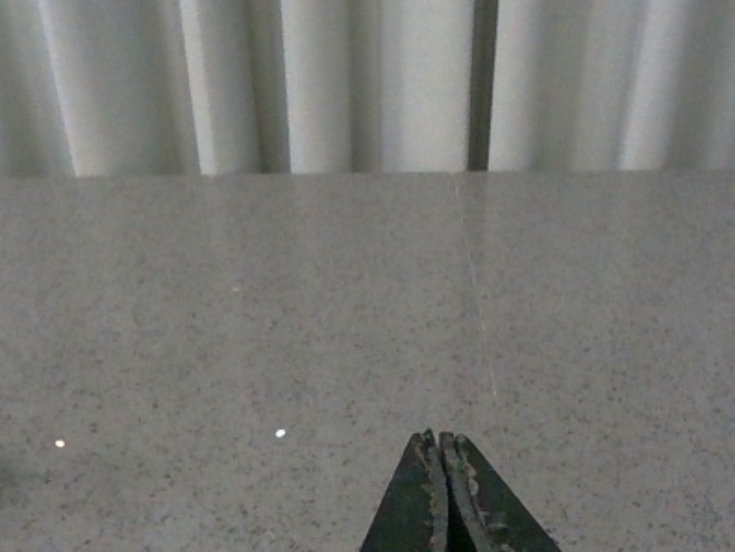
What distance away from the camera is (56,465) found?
0.348 meters

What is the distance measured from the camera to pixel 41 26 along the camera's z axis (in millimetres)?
620

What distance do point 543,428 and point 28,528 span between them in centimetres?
24.5

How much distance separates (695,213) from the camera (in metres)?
0.586

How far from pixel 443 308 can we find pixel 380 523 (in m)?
0.394

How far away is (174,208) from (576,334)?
1.104 ft

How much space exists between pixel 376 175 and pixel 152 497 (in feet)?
1.292

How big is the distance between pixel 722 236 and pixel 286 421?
37.0 cm

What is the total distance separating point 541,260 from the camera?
0.524 metres

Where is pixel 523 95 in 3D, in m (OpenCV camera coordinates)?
(0.132, -0.153, 0.632)

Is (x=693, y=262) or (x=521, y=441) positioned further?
(x=693, y=262)

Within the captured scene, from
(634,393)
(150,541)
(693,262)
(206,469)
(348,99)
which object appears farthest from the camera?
(348,99)

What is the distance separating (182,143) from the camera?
70.5cm

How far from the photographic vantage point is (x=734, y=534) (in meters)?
0.312

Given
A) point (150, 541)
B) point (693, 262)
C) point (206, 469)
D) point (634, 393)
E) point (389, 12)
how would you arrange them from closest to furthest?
point (150, 541) → point (206, 469) → point (634, 393) → point (693, 262) → point (389, 12)

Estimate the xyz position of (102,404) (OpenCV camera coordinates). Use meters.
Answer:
(-0.141, 0.069, 0.388)

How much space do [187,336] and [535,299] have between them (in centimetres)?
22.0

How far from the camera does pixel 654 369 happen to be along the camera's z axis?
0.412 metres

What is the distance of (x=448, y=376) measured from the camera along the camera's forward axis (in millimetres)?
407

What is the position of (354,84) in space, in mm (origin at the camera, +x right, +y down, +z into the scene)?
(-12, -169, 654)

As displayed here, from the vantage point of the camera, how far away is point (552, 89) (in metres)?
0.644

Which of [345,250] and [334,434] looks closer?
[334,434]
